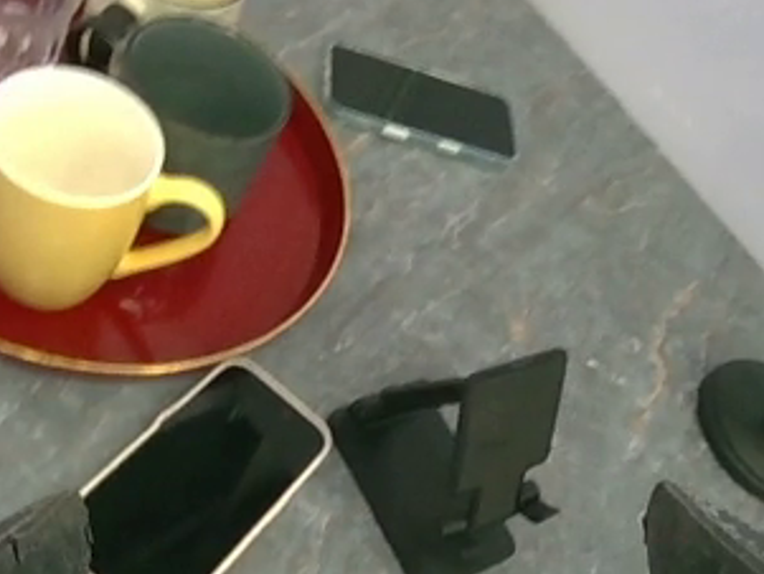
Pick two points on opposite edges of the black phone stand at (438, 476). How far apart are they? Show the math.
True size ≈ 11.2 cm
Edges: (372, 509), (555, 421)
Size in the image = √((555 − 372)² + (509 − 421)²) = 203 px
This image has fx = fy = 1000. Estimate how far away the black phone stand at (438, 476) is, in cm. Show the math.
Distance = focal length × true size / size in the image = 1000 × 11.2 / 203 = 55.2 cm
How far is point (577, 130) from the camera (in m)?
0.799
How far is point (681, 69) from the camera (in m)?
0.841
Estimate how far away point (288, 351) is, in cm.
57.4
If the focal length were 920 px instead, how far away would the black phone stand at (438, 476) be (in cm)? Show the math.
Distance = focal length × true size / size in the image = 920 × 11.2 / 203 = 50.8 cm
